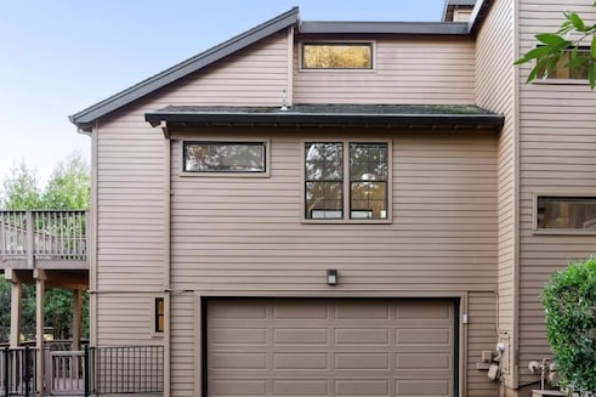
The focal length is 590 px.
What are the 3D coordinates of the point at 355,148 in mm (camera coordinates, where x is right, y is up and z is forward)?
(907, 791, 9398)

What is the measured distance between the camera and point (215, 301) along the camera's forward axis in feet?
30.9

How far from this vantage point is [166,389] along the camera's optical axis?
9120mm

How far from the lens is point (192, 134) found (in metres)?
9.40

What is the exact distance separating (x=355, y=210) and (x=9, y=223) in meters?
6.23

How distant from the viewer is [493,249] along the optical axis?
29.9 ft

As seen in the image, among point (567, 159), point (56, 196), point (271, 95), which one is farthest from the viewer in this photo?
point (56, 196)

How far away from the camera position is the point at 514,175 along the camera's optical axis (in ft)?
27.3

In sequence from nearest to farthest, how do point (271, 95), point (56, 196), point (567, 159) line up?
point (567, 159) < point (271, 95) < point (56, 196)

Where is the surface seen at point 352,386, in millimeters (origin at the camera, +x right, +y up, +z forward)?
(850, -2918, 9232)

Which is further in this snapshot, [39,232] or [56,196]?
[56,196]

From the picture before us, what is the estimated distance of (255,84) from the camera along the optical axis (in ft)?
34.0

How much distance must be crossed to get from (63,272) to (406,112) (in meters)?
7.08

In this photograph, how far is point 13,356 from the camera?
1022 centimetres

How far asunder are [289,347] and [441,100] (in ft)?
16.1

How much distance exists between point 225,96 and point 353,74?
7.45ft

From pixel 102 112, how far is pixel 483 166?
6469 mm

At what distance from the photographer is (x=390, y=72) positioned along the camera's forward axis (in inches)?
405

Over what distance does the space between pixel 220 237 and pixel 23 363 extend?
13.5 feet

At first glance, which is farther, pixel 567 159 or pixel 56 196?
pixel 56 196

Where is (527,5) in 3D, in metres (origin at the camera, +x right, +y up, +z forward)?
(3.26, 2.75, 8.25)

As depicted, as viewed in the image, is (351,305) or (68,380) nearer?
(351,305)

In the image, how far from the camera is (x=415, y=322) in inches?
365
